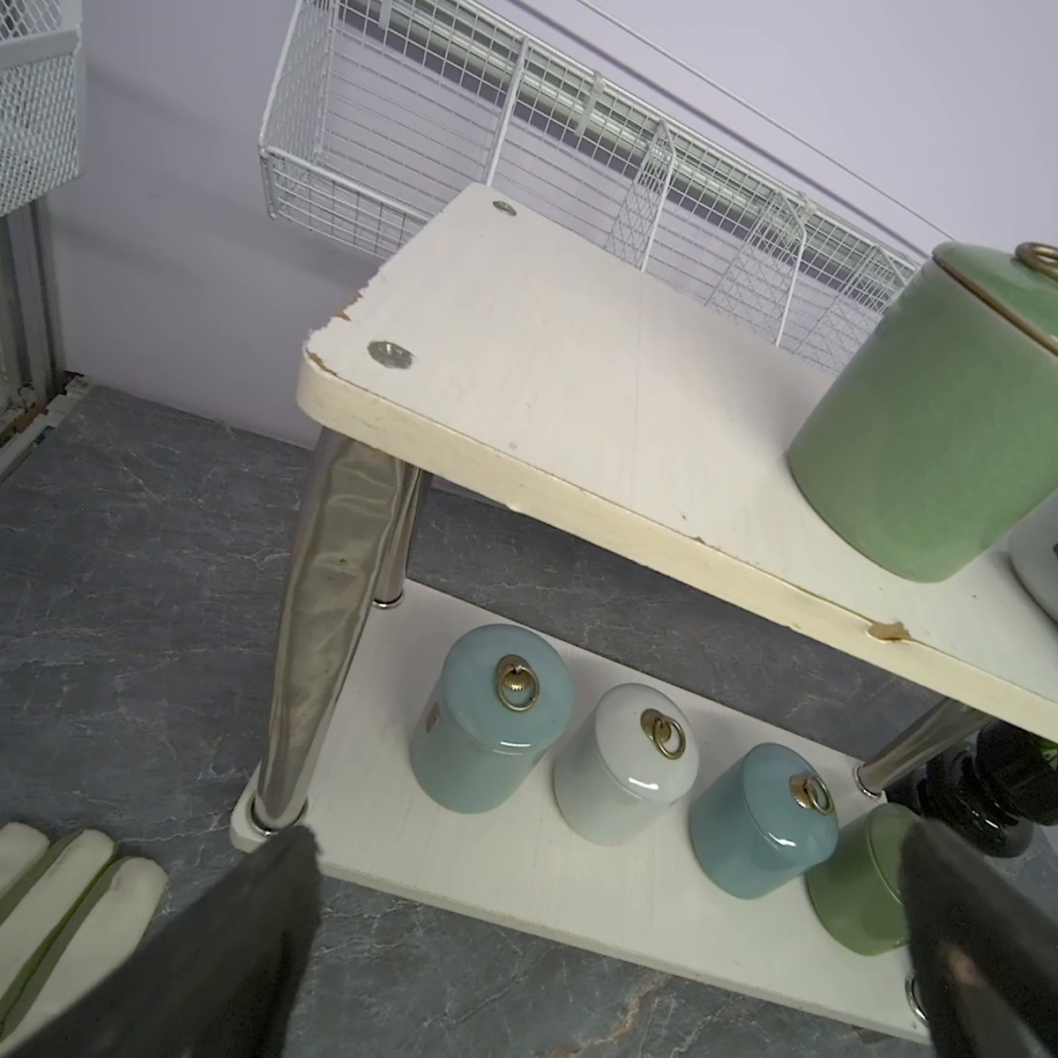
The length of the white canister at x=627, y=769 is about 4.0 inches.
When the white canister at x=627, y=769 and the green canister at x=997, y=376 are compared by distance to the camera, the closer is the green canister.
The real width of the blue-grey canister at x=497, y=711 is roughly 2.8 inches.
The blue-grey canister at x=497, y=711 is at a depth of 13.0 inches.
